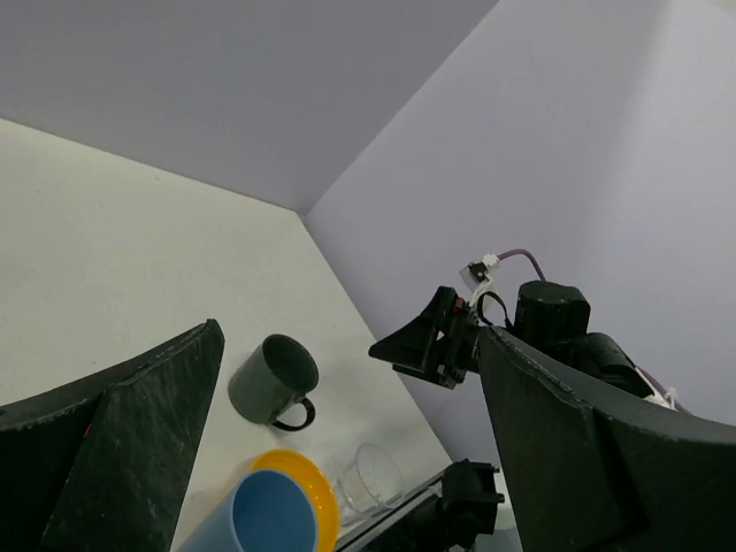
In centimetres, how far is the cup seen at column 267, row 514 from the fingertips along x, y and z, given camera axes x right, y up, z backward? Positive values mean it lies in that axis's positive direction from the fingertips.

(-8.4, -19.5, -25.5)

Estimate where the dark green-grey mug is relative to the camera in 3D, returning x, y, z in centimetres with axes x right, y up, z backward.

(-10.8, -11.9, -54.8)

